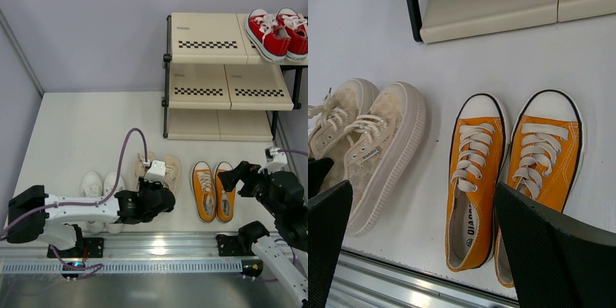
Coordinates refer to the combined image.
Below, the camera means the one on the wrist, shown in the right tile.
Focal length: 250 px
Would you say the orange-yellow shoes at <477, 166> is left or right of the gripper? right
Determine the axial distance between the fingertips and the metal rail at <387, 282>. 1.9 cm
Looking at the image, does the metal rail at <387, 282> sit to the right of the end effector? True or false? false
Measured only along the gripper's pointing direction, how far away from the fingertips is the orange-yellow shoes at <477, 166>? 10.8 cm
